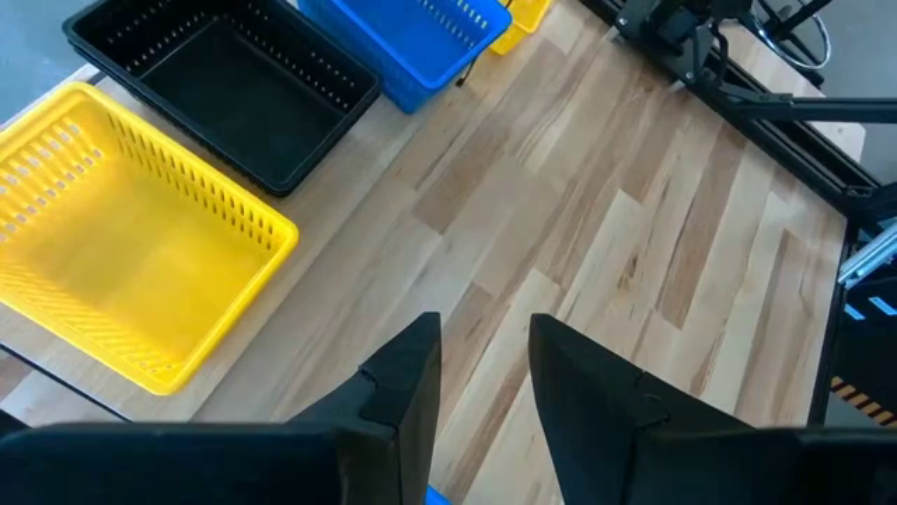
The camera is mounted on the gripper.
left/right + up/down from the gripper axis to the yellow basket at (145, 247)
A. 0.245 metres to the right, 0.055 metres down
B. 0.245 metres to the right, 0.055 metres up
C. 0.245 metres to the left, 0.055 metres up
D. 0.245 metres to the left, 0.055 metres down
D
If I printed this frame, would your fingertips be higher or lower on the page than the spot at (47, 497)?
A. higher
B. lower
A
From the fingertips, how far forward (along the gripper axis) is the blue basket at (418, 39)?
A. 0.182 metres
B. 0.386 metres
B
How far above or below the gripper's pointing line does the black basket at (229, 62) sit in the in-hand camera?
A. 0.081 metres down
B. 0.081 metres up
B
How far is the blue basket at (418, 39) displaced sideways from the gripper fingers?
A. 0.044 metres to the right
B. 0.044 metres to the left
B
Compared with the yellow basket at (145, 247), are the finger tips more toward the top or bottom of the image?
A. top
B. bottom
B
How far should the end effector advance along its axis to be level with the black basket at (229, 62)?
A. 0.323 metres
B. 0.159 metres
A
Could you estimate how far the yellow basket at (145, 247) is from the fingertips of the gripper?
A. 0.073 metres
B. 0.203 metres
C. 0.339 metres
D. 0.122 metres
C
